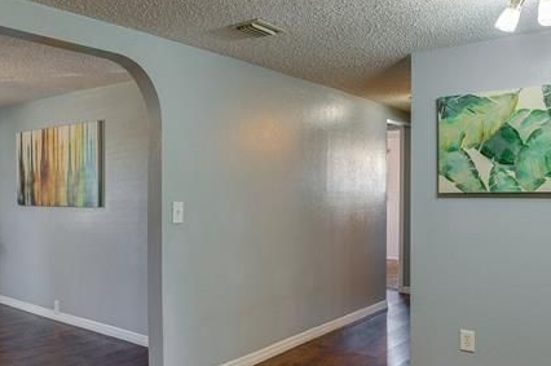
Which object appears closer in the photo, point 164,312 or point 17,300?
point 164,312

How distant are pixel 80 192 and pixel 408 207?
14.5 feet

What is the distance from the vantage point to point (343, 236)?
17.5ft

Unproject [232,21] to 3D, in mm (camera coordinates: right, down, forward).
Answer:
(-272, -911, 3020)

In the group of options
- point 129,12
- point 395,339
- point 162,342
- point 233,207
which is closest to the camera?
point 129,12

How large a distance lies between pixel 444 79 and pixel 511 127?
0.53 meters

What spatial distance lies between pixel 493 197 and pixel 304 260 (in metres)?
1.68

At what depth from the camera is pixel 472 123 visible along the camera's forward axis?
3624 mm

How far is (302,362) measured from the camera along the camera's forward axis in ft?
13.6

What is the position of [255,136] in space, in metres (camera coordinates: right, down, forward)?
(-0.19, -0.36, 4.12)

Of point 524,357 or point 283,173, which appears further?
point 283,173

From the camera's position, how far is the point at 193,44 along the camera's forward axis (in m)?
3.45

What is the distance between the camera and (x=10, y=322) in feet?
16.1

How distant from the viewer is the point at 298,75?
14.8 ft

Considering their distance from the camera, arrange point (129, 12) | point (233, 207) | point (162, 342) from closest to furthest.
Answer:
point (129, 12) → point (162, 342) → point (233, 207)

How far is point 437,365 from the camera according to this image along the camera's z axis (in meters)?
3.75

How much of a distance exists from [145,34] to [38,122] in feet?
9.30

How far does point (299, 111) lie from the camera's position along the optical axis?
183 inches

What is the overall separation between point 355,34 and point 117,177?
2.46 metres

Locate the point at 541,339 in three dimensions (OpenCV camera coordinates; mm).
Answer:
(1513, 931, 3460)

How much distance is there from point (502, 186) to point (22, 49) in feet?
10.5

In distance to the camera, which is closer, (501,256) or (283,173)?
(501,256)

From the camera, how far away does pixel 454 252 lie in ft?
12.2
